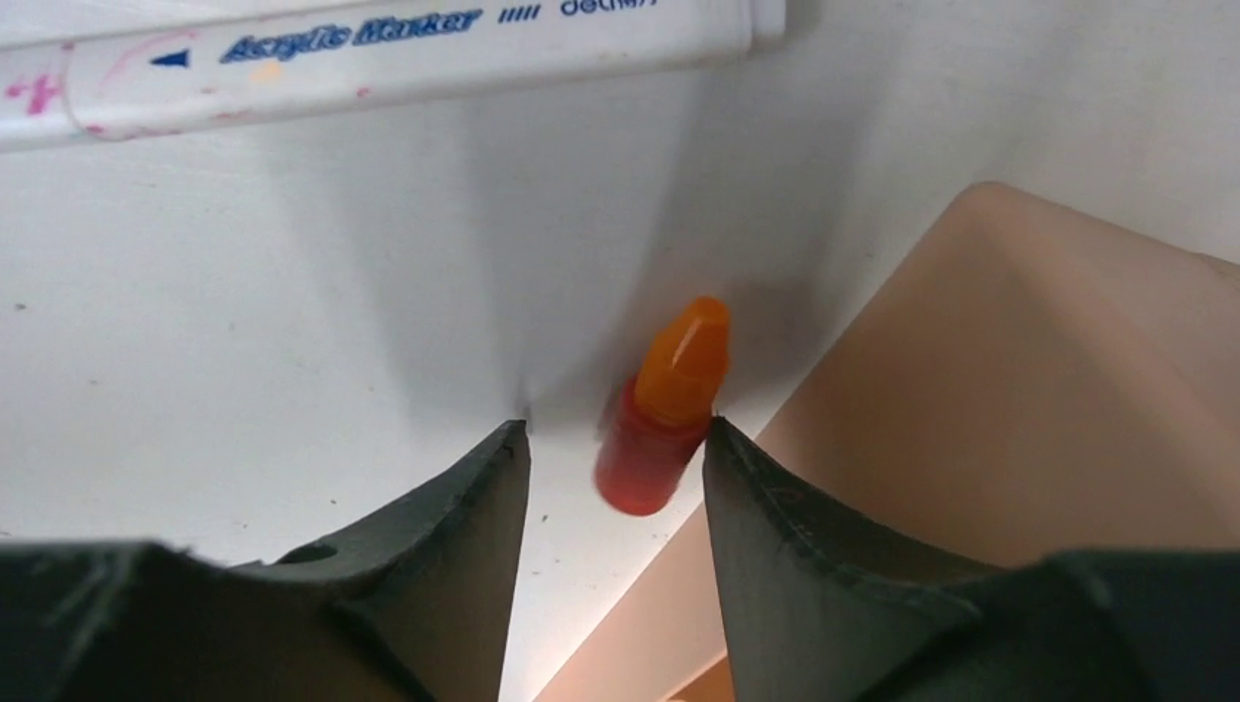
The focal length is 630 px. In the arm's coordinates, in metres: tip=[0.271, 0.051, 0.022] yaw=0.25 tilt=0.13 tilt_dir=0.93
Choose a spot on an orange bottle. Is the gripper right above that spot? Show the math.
Orange bottle: pixel (660, 423)
Where the gripper would land: (615, 432)
Offset right in the picture: about 0.010 m
Offset up in the picture: about 0.008 m
Picture right, in the arm's axes = (cos(yaw), sin(yaw)) = (cos(0.25), sin(0.25)) = (0.969, 0.247)
Picture up, in the arm's axes = (-sin(yaw), cos(yaw)) = (-0.247, 0.969)
Move = offset right * picture right + offset up * picture up = 0.010 * (0.969, 0.247) + 0.008 * (-0.247, 0.969) = (0.008, 0.010) m
Goal = tip + move = (0.271, 0.051) + (0.008, 0.010) = (0.279, 0.061) m
Distance to move = sqrt(0.008^2 + 0.010^2) = 0.013 m
Lined up (within 0.02 m)? 0.013 < 0.02, so yes
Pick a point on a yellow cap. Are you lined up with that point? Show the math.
Yellow cap: pixel (682, 372)
Where the gripper would land: (615, 432)
Offset right in the picture: about 0.014 m
Offset up in the picture: about 0.023 m
Picture right, in the arm's axes = (cos(yaw), sin(yaw)) = (cos(0.25), sin(0.25)) = (0.969, 0.247)
Picture up, in the arm's axes = (-sin(yaw), cos(yaw)) = (-0.247, 0.969)
Move = offset right * picture right + offset up * picture up = 0.014 * (0.969, 0.247) + 0.023 * (-0.247, 0.969) = (0.008, 0.026) m
Goal = tip + move = (0.271, 0.051) + (0.008, 0.026) = (0.279, 0.077) m
Distance to move = sqrt(0.008^2 + 0.026^2) = 0.027 m
Lined up (within 0.02 m)? 0.027 >= 0.02, so no
